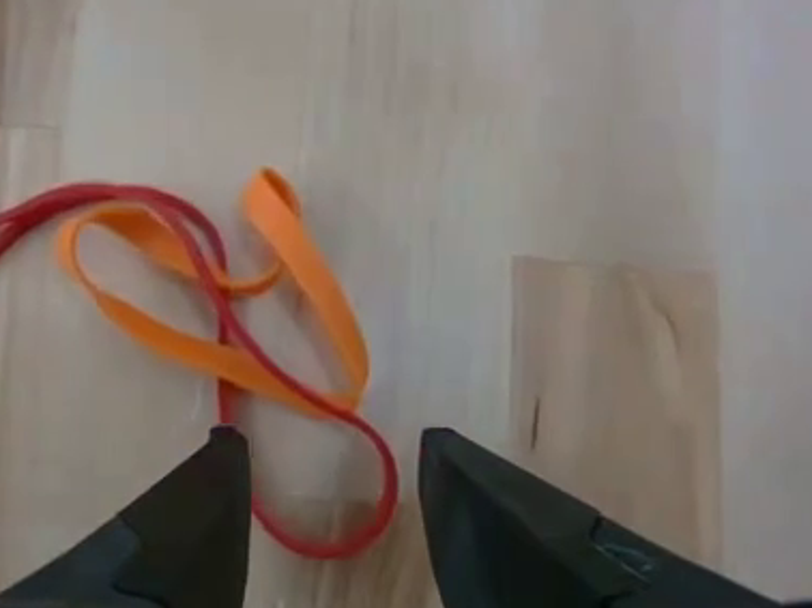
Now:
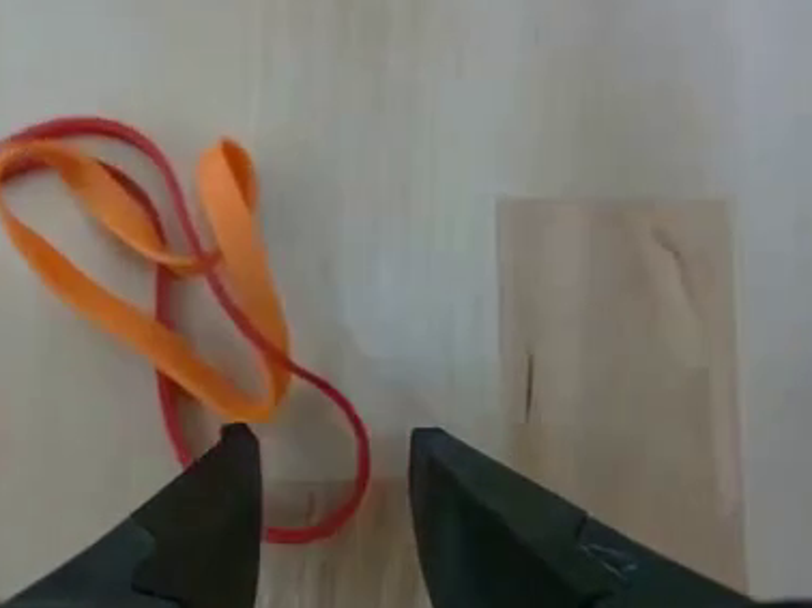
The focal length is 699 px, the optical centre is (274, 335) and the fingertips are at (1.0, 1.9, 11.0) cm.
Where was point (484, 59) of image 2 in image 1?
[508, 129]
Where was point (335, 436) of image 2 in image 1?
[359, 464]
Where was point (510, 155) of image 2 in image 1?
[526, 218]
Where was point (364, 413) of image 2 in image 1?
[392, 446]
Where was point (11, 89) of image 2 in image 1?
[86, 116]
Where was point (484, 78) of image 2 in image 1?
[507, 146]
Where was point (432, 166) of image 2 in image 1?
[458, 221]
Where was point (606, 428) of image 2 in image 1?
[603, 469]
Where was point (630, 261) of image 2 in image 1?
[629, 321]
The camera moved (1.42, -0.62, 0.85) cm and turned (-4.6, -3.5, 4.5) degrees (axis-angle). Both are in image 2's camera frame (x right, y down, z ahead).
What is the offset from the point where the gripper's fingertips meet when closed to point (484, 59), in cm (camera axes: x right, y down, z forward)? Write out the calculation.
In image 1: (508, 129)
Lens distortion: small
Corrected for the turn = (508, 129) rotated by (4.6, 3.5, -4.5) degrees = (544, 40)
Shift in x = 544 - 484 = 60 px
Pixels from centre = 544 - 274 = 270 px
Depth = (focal length * move right - pixels from centre * move ahead) / shift = (699 * 1.42 - 270 * 0.85) / 60 = (992.58 - 229.5) / 60 = 763.08 / 60 = 12.7 cm
Right of the camera = (x - centre x) * depth / focal length = (484 - 274) * 12.7 / 699 = 3.8 cm
Down from the camera = (y - centre y) * depth / focal length = (59 - 335) * 12.7 / 699 = -5.0 cm
From the fingertips = (right, down, depth) - fingertips = (3.8, -5.0, 12.7) - (1.0, 1.9, 11.0) = (2.8, -6.9, 1.7) cm
Between the fingers? no
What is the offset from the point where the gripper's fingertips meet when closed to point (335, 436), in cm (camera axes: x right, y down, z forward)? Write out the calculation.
In image 1: (359, 464)
Lens distortion: small
Corrected for the turn = (359, 464) rotated by (4.6, 3.5, -4.5) degrees = (409, 399)
Shift in x = 409 - 335 = 74 px
Pixels from centre = 409 - 274 = 135 px
Depth = (focal length * move right - pixels from centre * move ahead) / shift = (699 * 1.42 - 135 * 0.85) / 74 = (992.58 - 114.75) / 74 = 877.83 / 74 = 11.9 cm
Right of the camera = (x - centre x) * depth / focal length = (335 - 274) * 11.9 / 699 = 1.0 cm
Down from the camera = (y - centre y) * depth / focal length = (436 - 335) * 11.9 / 699 = 1.7 cm
From the fingertips = (right, down, depth) - fingertips = (1.0, 1.7, 11.9) - (1.0, 1.9, 11.0) = (0.0, -0.2, 0.9) cm
Between the fingers? maybe
